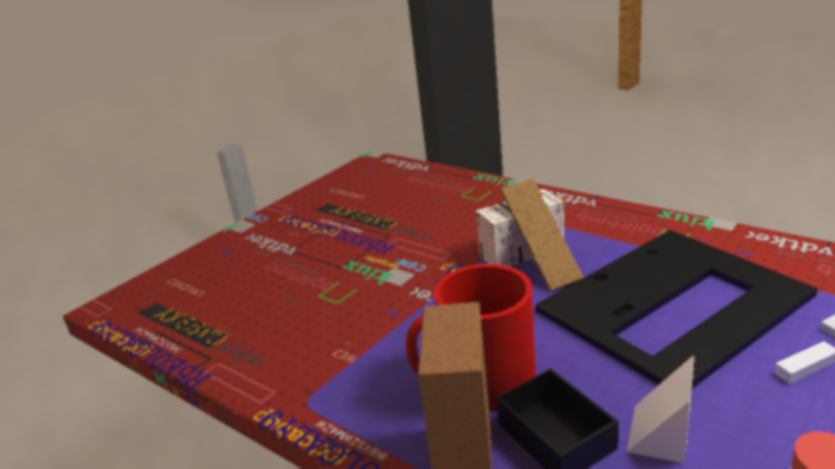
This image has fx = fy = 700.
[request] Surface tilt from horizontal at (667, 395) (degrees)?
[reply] 55 deg
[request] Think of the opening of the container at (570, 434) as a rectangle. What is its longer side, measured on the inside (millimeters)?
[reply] 74 mm
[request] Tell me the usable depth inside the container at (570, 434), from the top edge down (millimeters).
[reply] 26 mm
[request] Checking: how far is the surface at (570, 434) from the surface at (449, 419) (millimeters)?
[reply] 133 mm
